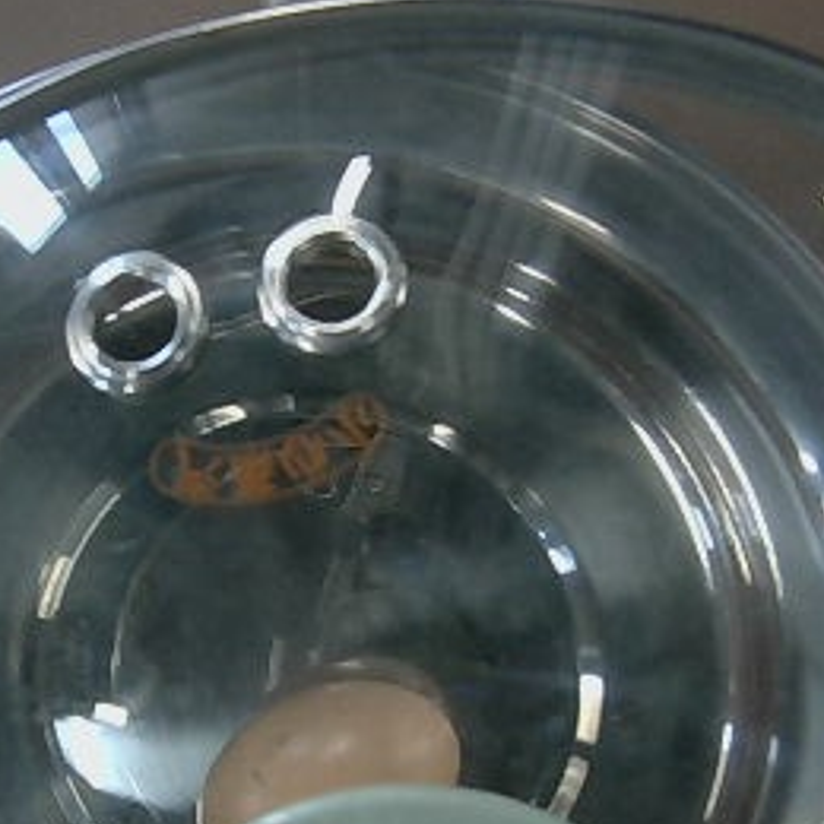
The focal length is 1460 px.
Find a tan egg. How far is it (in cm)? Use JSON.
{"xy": [347, 733], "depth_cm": 28.9}
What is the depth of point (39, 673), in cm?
27.1
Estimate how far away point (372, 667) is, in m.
0.29
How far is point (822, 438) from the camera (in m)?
0.23
